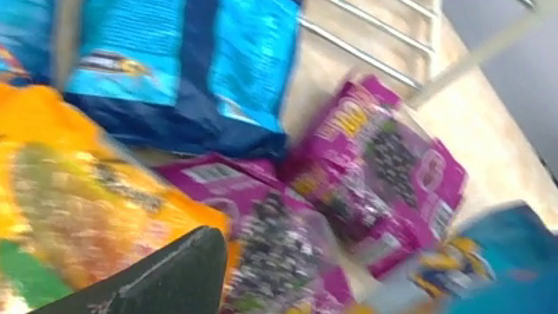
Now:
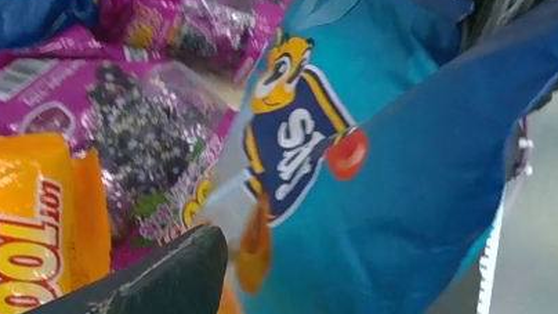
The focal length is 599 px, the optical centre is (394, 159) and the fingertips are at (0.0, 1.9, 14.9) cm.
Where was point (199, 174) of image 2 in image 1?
[295, 300]
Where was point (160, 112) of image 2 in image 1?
[292, 243]
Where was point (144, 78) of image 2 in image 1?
[293, 213]
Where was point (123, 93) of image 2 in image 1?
[275, 216]
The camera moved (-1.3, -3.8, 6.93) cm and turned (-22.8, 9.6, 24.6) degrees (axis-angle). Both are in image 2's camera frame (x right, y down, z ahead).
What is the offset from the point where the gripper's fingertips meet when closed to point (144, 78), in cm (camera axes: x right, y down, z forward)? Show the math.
In image 1: (293, 213)
Lens distortion: small
Without the rotation = (293, 213) rotated by (22.8, -9.6, -24.6) degrees = (164, 37)
Shift in y = 37 - 78 = -41 px
Pixels from centre = 37 - 159 = -122 px
Depth = (focal length × move down - pixels from centre × move ahead) / shift = (599 × (-3.8) - (-122) × 6.93) / (-41) = (-2276.2 - (-845.46)) / (-41) = -1430.74 / (-41) = 34.9 cm
Right of the camera ≈ -14.7 cm
Down from the camera ≈ -4.8 cm
From the fingertips = (right, down, depth) - fingertips = (-14.7, -4.8, 34.9) - (0.0, 1.9, 14.9) = (-14.7, -6.7, 20.0) cm
If I closed now, would that point be between the fingertips? no
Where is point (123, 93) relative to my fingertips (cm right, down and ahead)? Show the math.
In image 1: (275, 216)
Lens distortion: small
Without the rotation = (275, 216) rotated by (22.8, -9.6, -24.6) degrees = (148, 48)
Shift in y = 48 - 93 = -45 px
Pixels from centre = 48 - 159 = -111 px
Depth = (focal length × move down - pixels from centre × move ahead) / shift = (599 × (-3.8) - (-111) × 6.93) / (-45) = (-2276.2 - (-769.23)) / (-45) = -1506.97 / (-45) = 33.5 cm
Right of the camera = (x - centre x) × depth / focal length = (123 - 394) × 33.5 / 599 = -15.2 cm
Down from the camera = (y - centre y) × depth / focal length = (93 - 159) × 33.5 / 599 = -3.7 cm
From the fingertips = (right, down, depth) - fingertips = (-15.2, -3.7, 33.5) - (0.0, 1.9, 14.9) = (-15.2, -5.6, 18.6) cm
If I closed now, would that point be between the fingertips? no
